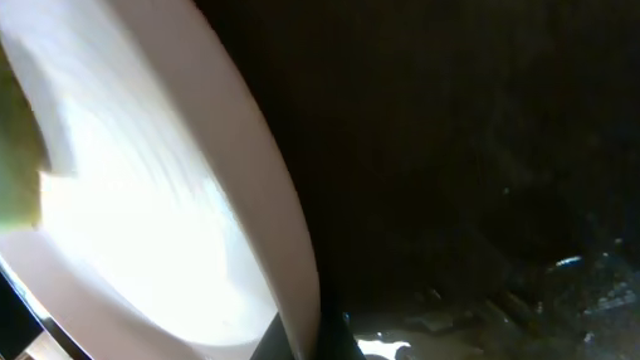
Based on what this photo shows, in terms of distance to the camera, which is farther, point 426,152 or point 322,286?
point 322,286

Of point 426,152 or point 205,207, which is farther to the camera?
point 205,207

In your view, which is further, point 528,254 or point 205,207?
point 205,207

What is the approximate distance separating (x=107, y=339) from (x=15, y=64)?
0.118m

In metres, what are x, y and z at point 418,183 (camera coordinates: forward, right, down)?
(0.067, 0.016, 0.000)

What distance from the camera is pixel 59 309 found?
0.571 ft

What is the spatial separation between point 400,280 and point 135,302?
134 mm

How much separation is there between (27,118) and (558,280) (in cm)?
14.4

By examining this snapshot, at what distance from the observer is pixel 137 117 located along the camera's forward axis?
0.317 ft

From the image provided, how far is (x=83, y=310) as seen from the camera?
0.175 m

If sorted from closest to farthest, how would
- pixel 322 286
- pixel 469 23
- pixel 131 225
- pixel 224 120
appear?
pixel 469 23
pixel 224 120
pixel 322 286
pixel 131 225

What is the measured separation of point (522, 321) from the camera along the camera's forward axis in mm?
69

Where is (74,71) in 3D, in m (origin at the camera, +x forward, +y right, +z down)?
(0.100, -0.062, -0.027)

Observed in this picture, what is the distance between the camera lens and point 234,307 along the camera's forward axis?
121 millimetres

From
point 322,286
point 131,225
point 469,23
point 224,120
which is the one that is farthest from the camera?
point 131,225

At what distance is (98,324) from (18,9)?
132mm

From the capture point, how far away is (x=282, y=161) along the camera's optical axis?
0.078 m

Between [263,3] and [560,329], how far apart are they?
71 mm

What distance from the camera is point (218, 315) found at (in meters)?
0.131

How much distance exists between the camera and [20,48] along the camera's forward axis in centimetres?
10.5

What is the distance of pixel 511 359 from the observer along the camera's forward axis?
0.075m

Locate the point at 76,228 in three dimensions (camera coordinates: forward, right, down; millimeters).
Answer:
(163, -100, 20)

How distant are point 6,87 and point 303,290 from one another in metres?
0.107
